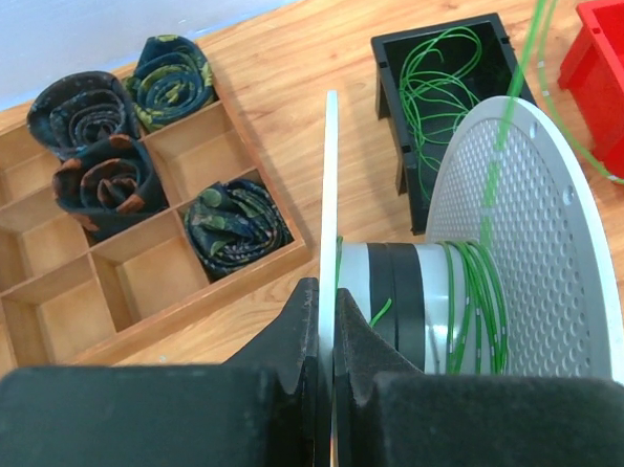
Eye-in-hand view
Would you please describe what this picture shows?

A gripper is over a wooden table beside a pale spool wound with green strand, with a wooden compartment tray of rolled dark patterned cloths, a black bin holding green strands and a red container nearby.

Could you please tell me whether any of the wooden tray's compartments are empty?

Yes, several are empty.

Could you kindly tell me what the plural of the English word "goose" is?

Geese.

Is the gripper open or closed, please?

It looks closed.

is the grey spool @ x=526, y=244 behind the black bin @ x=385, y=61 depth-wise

No.

